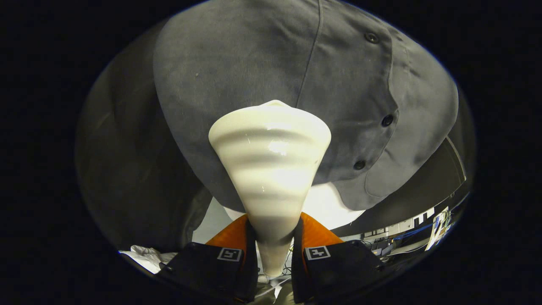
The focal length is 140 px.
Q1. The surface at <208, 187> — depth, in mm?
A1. 157 mm

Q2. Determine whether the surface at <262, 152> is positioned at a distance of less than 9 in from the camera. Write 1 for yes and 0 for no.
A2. 1

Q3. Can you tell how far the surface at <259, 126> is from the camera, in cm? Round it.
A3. 10 cm

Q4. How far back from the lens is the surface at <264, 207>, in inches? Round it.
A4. 4 in

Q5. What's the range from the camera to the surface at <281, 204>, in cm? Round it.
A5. 10 cm

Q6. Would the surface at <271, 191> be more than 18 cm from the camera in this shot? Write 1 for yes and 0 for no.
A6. 0

